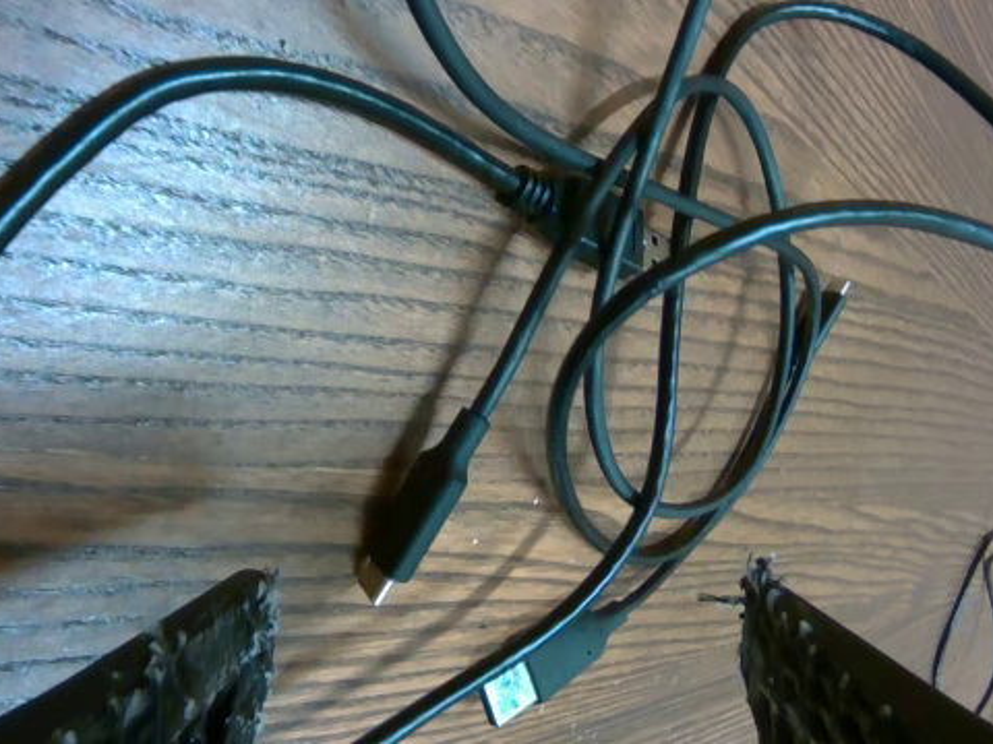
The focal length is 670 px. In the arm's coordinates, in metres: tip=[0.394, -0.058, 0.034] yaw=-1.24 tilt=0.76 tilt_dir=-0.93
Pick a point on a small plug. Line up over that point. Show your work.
Small plug: pixel (402, 534)
Spot straight below the gripper: (350, 504)
Gap right in the image ≈ 0.006 m
Gap up in the image ≈ -0.005 m
Image right, in the arm's axes = (cos(yaw), sin(yaw)) = (cos(-1.24), sin(-1.24)) = (0.325, -0.946)
Image up, in the arm's axes = (-sin(yaw), cos(yaw)) = (0.946, 0.325)
Move = gap right × image right + gap up × image up = 0.006 × (0.325, -0.946) + (-0.005) × (0.946, 0.325) = (-0.003, -0.007) m
New position = tip + move = (0.394, -0.058) + (-0.003, -0.007) = (0.391, -0.065) m
Distance to move = √((-0.003)² + (-0.007)²) = 0.008 m
Lined up to begin with (within 0.02 m)? 0.008 < 0.02, so yes
